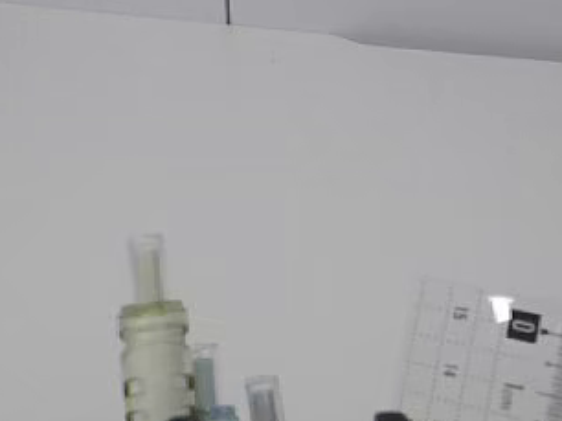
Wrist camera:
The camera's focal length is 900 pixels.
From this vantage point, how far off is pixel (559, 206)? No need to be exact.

It's 0.49 metres away.

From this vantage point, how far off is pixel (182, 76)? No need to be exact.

It's 0.73 metres away.

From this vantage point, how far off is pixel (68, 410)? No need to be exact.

It's 0.35 metres away.

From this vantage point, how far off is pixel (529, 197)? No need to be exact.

It's 0.50 metres away.

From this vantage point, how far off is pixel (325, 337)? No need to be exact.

It's 0.39 metres away.

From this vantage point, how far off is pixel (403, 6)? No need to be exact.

It's 0.78 metres away.

